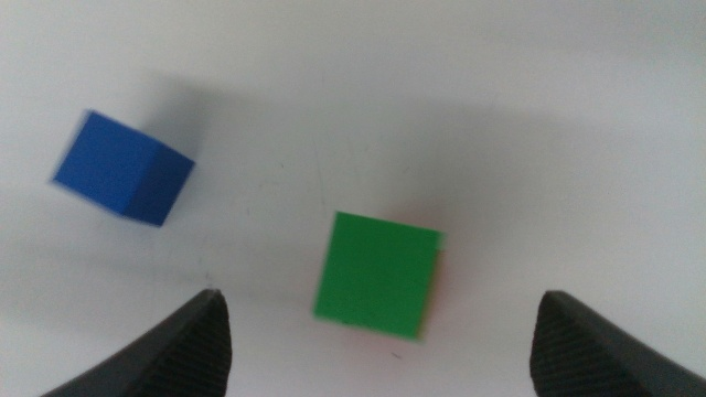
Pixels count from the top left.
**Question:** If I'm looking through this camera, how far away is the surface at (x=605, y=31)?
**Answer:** Approx. 33.1 centimeters

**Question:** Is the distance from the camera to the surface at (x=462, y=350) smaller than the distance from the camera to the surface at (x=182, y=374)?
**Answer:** No

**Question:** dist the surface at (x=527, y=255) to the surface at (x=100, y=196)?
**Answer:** Approx. 25.9 centimeters

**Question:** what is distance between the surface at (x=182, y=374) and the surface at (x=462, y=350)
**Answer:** Approx. 24.6 centimeters

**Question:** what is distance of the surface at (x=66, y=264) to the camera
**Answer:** Approx. 33.9 centimeters

